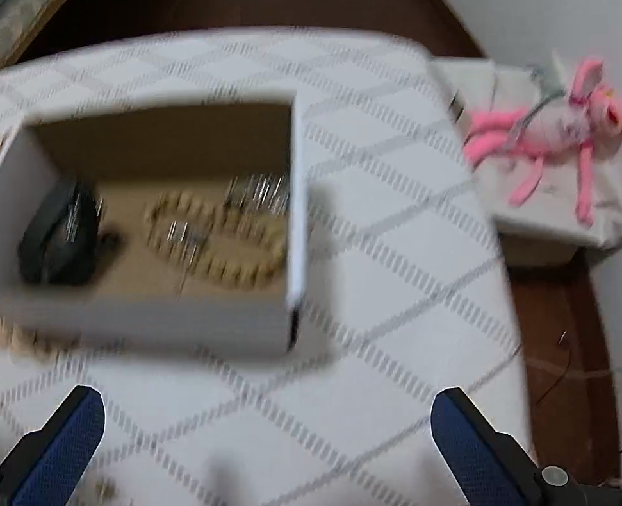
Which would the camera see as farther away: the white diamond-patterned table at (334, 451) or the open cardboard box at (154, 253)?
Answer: The farther one is the open cardboard box.
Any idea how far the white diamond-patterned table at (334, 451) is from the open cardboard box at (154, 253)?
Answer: Just about 0.156m.
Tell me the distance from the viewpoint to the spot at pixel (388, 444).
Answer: Roughly 0.189m from the viewpoint.
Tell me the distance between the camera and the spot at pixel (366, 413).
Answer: It's 0.197m away.
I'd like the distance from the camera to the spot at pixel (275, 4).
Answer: I'd estimate 1.219m.
